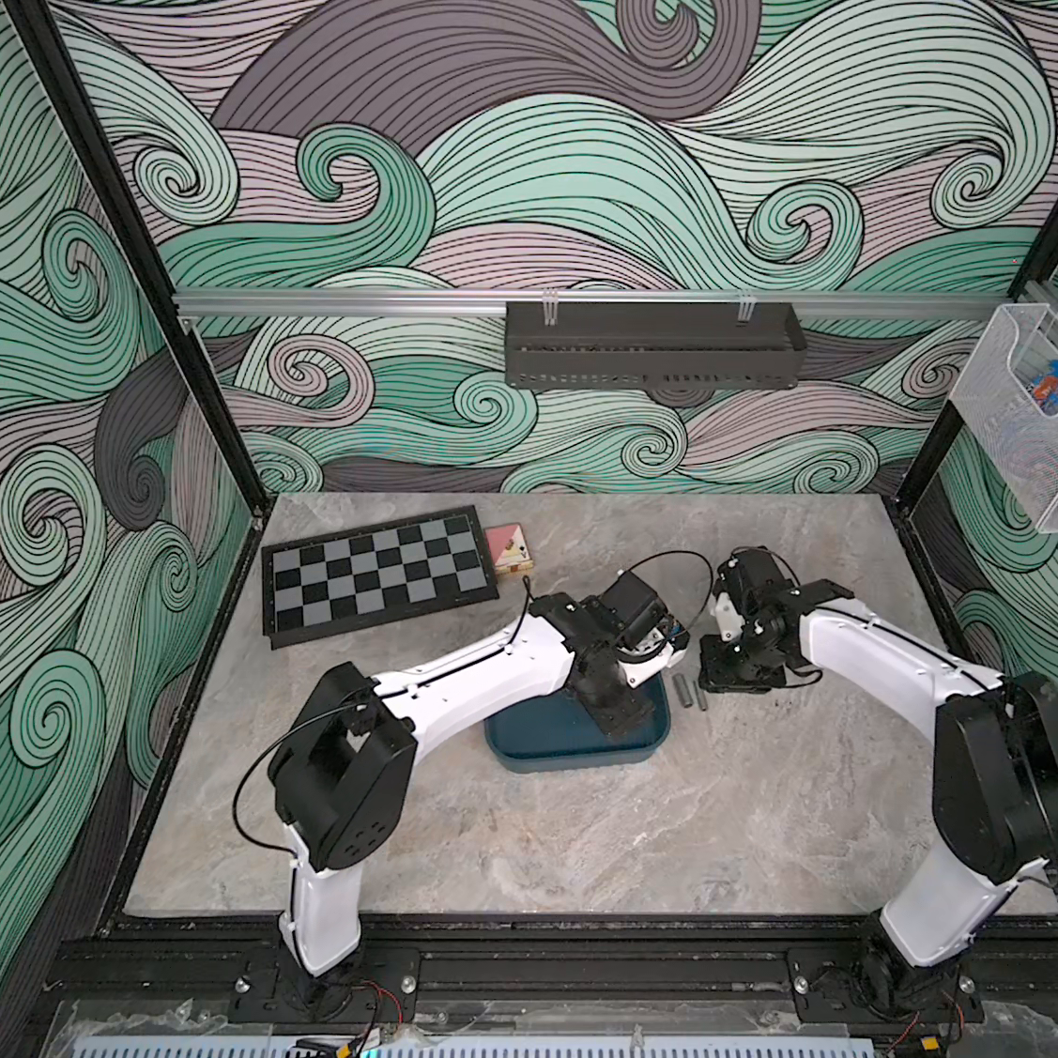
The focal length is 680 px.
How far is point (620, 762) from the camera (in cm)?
91.8
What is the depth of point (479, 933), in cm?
81.0
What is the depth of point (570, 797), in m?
0.891
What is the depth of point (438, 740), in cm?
52.4
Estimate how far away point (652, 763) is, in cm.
92.2
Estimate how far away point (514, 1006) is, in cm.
73.5
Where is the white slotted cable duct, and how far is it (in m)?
(650, 1057), 0.708 m
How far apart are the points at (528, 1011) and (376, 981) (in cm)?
16.7
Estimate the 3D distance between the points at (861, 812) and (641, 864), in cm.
29.5
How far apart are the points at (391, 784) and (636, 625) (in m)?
0.318
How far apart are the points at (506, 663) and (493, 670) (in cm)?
1.6
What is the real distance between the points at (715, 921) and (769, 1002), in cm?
10.0
